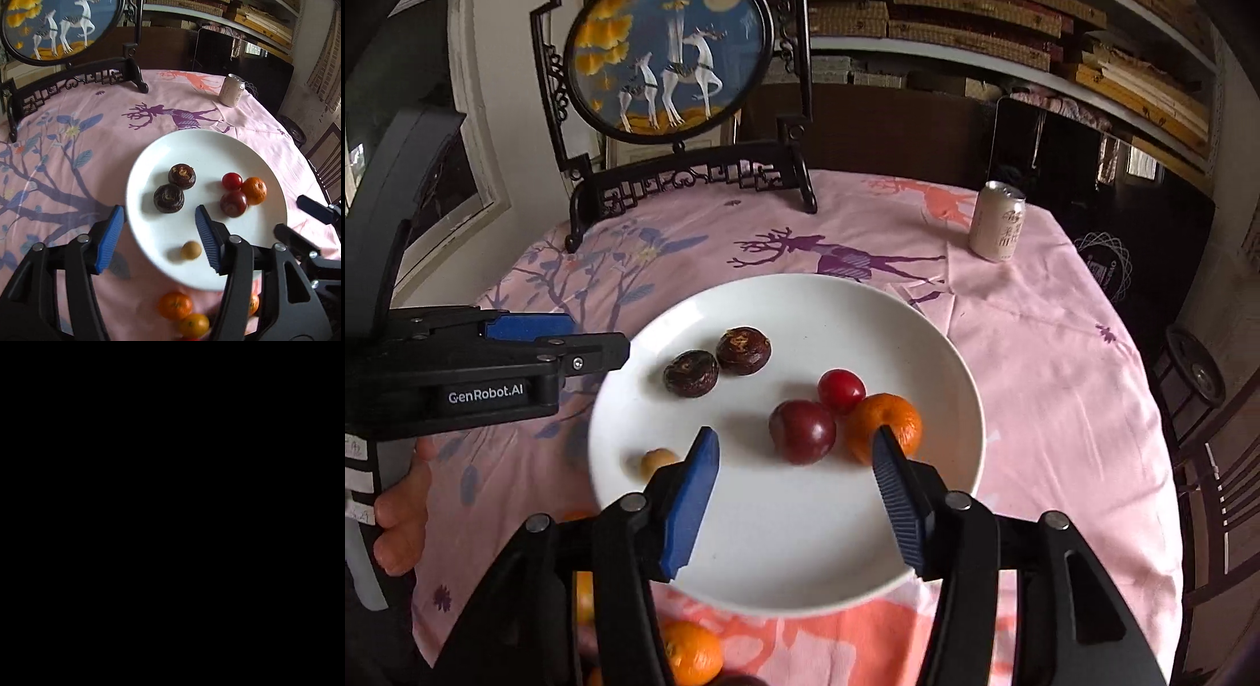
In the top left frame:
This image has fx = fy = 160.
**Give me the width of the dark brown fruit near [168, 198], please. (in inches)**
1.6

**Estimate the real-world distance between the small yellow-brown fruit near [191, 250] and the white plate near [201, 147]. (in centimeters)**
17.7

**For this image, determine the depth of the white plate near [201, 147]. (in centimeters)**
27.7

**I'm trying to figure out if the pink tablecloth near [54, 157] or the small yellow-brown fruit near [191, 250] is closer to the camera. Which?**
small yellow-brown fruit

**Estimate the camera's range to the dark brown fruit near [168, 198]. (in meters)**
0.200

